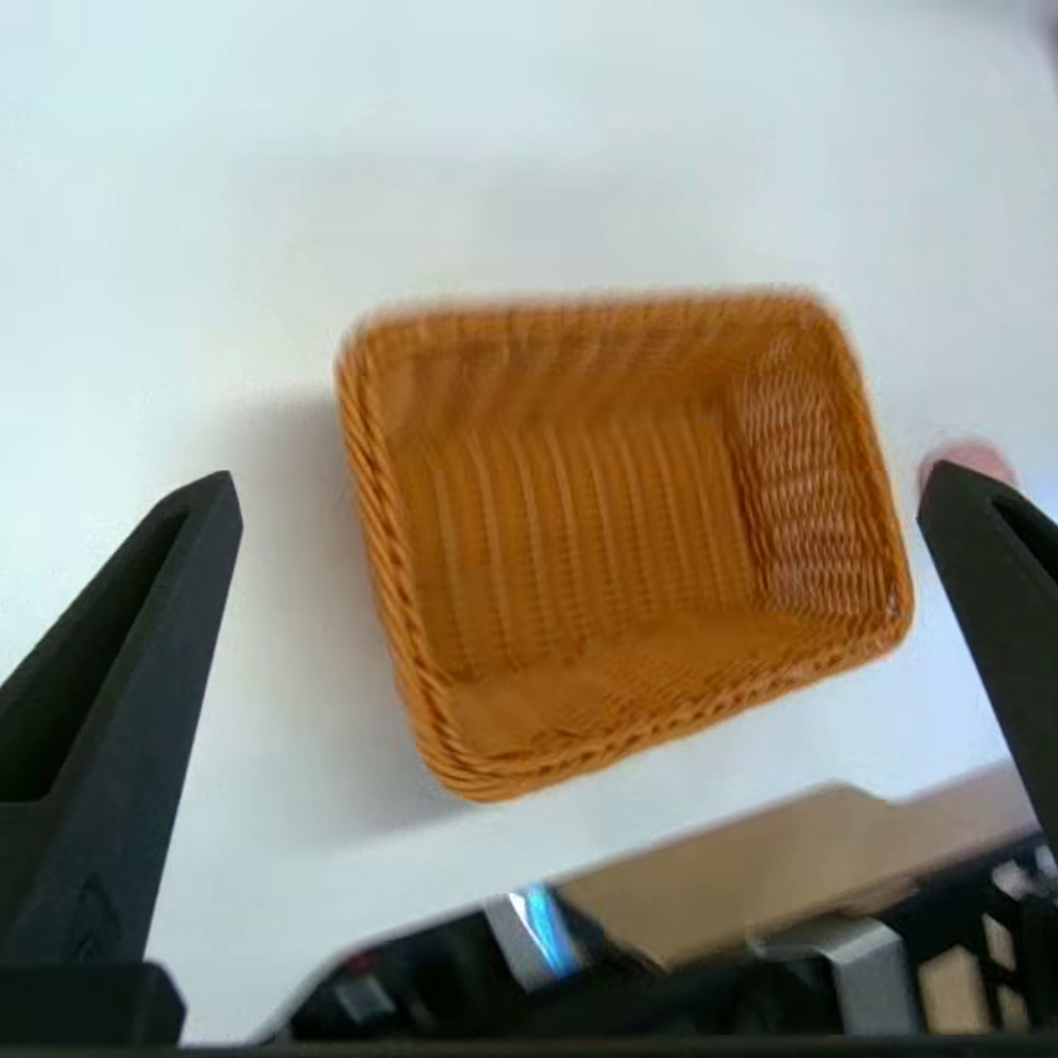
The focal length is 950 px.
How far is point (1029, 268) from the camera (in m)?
0.782
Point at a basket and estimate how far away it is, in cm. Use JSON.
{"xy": [804, 440], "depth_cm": 51.9}
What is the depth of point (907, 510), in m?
0.647
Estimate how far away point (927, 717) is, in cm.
62.3
